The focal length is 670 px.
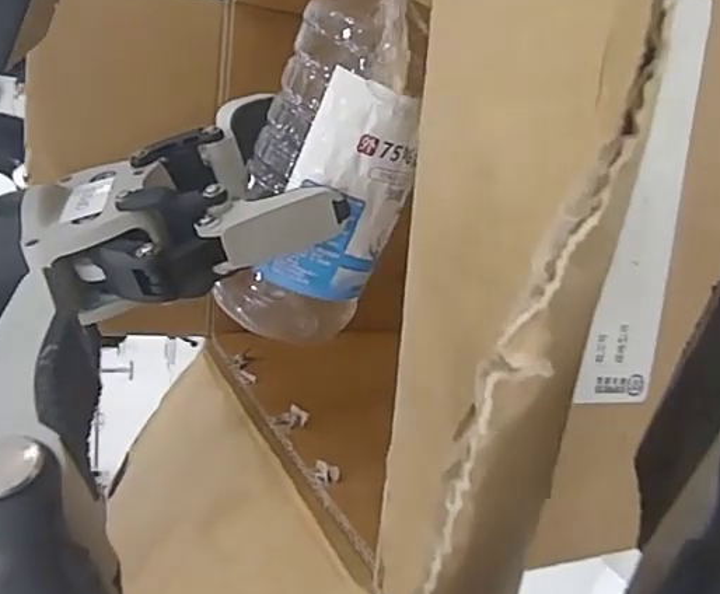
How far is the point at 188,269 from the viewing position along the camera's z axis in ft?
0.832

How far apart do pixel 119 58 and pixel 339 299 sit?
216mm

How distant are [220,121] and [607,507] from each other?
0.765 feet

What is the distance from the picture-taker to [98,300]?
0.266 m

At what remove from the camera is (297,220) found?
249 millimetres

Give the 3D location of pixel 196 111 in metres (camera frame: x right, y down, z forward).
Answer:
(-0.101, -0.111, 0.399)

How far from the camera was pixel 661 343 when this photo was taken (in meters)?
0.204

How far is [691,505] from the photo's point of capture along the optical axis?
7.6 centimetres

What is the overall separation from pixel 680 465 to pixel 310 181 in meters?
0.189

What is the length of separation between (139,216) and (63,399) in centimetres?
16.4

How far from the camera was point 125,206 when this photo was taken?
0.249m

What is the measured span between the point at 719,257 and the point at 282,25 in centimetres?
29.7

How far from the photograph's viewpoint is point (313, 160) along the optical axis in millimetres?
251

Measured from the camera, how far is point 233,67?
0.398 metres

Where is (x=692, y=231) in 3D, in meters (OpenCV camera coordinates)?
(0.102, -0.020, 0.200)

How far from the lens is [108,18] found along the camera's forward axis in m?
0.372

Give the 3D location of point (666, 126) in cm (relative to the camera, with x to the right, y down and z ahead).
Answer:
(8.9, -5.0, 18.8)
